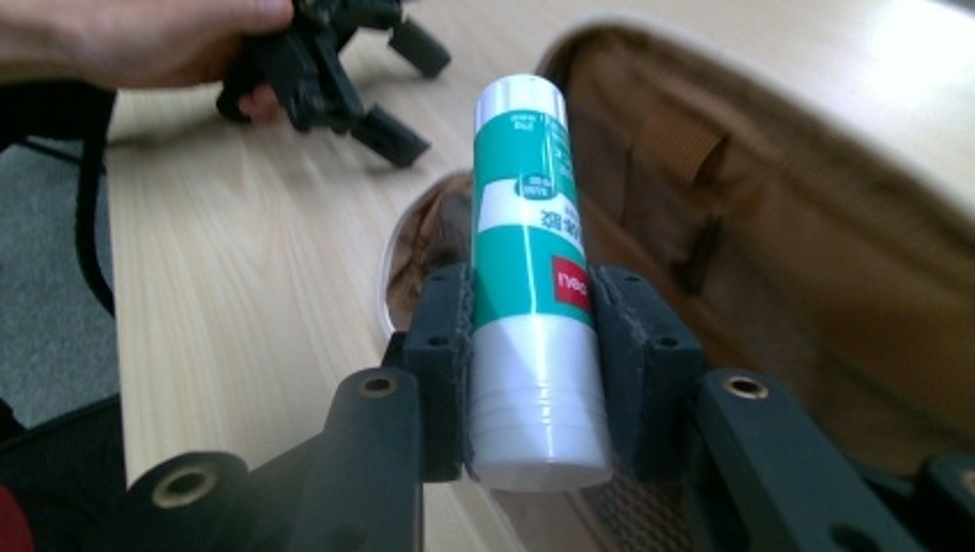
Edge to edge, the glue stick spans 2cm.
